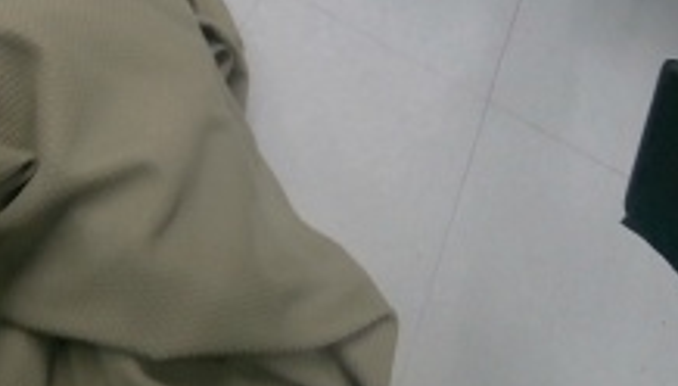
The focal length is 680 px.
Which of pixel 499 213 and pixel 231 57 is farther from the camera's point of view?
pixel 499 213

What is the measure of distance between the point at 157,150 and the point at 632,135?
22.0 centimetres

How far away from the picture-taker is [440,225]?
0.227 m

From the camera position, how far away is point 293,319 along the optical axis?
12.8cm

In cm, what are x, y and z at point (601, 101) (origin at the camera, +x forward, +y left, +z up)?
(27.9, -10.2, 3.7)

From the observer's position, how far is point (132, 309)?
4.21 inches

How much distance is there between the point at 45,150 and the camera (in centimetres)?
10.2

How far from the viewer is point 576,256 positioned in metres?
0.242

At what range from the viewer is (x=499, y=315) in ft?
0.725

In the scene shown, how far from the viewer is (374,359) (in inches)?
5.67

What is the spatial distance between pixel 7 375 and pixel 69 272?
0.065 feet

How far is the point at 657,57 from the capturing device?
30.2cm

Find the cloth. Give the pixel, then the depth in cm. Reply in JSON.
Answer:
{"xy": [125, 178], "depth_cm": 10.7}

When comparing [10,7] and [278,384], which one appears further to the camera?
[278,384]

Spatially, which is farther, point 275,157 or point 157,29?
point 275,157

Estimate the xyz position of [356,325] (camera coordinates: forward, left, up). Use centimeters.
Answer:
(13.9, -0.3, -2.6)

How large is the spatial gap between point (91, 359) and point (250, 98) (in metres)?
0.124

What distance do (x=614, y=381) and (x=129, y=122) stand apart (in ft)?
0.596
